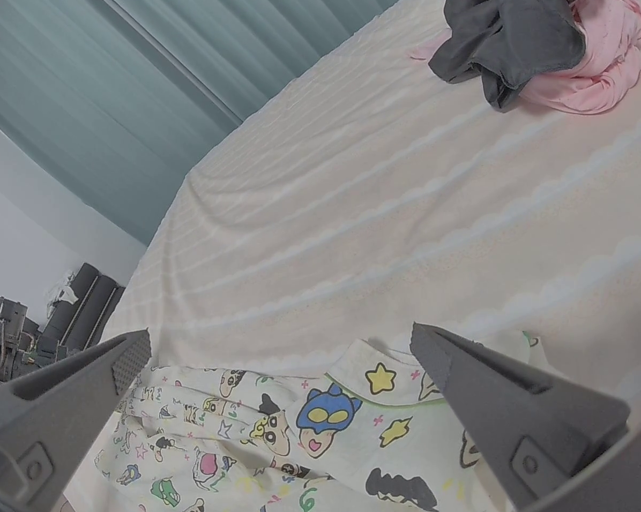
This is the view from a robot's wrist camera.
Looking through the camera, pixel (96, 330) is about 173.7 cm away.
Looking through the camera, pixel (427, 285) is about 23.7 cm away.
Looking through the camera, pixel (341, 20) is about 103.1 cm away.
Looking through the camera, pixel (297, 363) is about 27.5 cm away.
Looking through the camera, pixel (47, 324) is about 145.0 cm away.
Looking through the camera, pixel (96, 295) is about 181.6 cm away.
